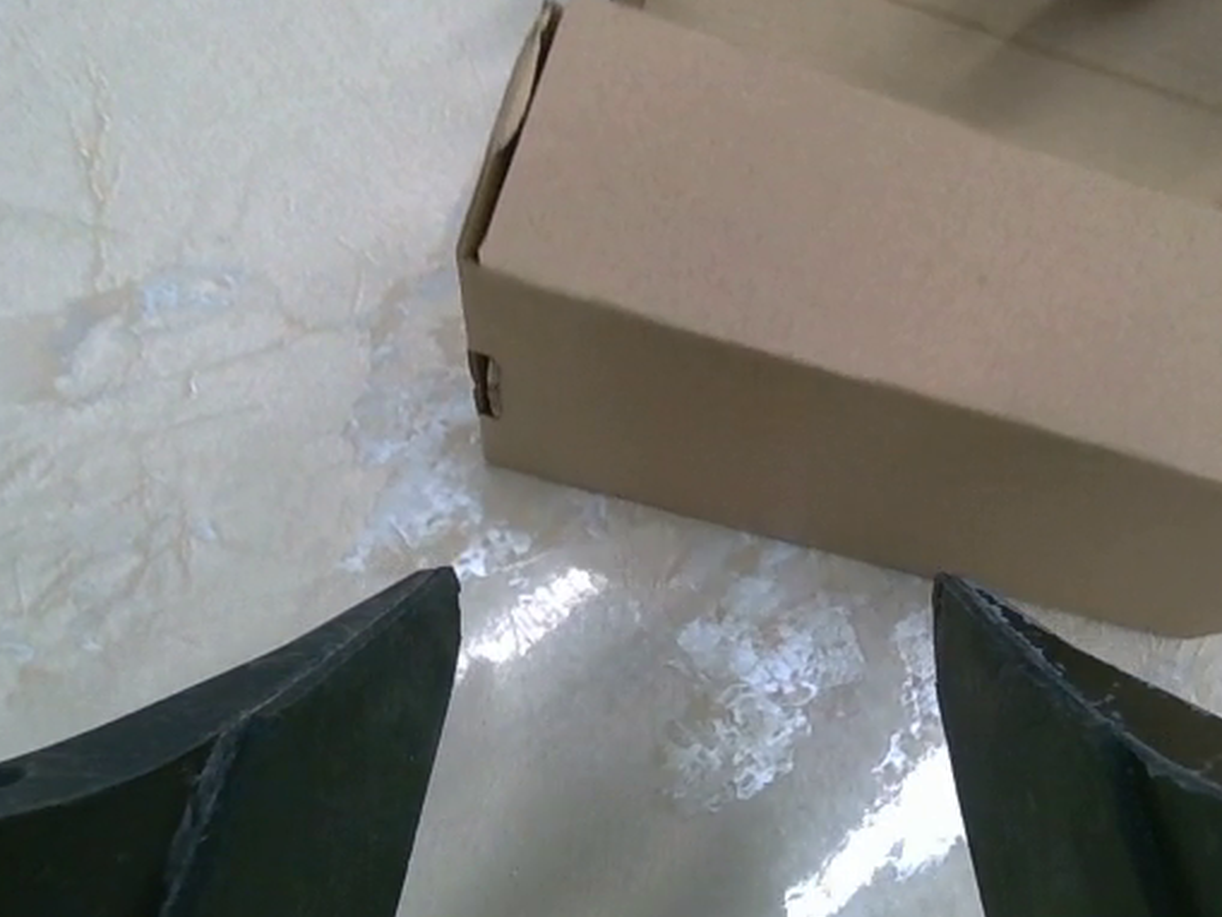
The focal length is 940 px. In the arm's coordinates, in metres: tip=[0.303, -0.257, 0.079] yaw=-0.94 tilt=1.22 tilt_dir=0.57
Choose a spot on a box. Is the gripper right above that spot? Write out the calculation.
Box: at (908, 267)
Where the gripper would land: (655, 658)
Gap right in the image ≈ 0.028 m
Gap up in the image ≈ 0.045 m
Image right, in the arm's axes = (cos(yaw), sin(yaw)) = (cos(-0.94), sin(-0.94)) = (0.590, -0.808)
Image up, in the arm's axes = (-sin(yaw), cos(yaw)) = (0.808, 0.590)
Move = gap right × image right + gap up × image up = 0.028 × (0.590, -0.808) + 0.045 × (0.808, 0.590) = (0.053, 0.004) m
Goal = tip + move = (0.303, -0.257) + (0.053, 0.004) = (0.356, -0.253) m
Distance to move = √(0.053² + 0.004²) = 0.053 m
Lined up (within 0.02 m)? 0.053 ≥ 0.02, so no
